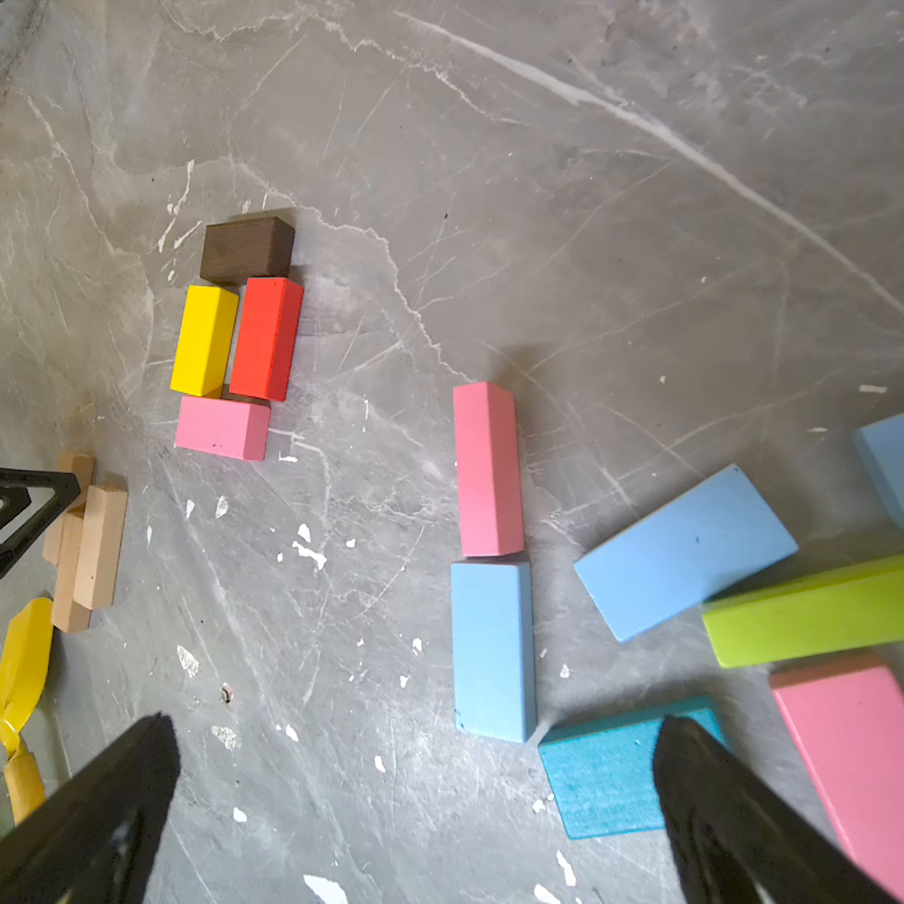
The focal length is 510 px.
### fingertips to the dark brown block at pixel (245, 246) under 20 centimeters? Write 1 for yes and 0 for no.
0

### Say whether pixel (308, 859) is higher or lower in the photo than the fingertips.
lower

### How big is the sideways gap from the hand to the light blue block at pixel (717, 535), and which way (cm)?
9.7 centimeters to the right

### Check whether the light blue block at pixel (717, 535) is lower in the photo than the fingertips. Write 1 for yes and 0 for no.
0

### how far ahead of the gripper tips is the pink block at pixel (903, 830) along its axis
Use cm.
1.7 centimeters

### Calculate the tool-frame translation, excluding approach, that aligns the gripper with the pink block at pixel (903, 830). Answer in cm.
13.1 centimeters to the right, 5.5 centimeters down

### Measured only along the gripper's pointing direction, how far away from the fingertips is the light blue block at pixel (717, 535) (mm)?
70 millimeters

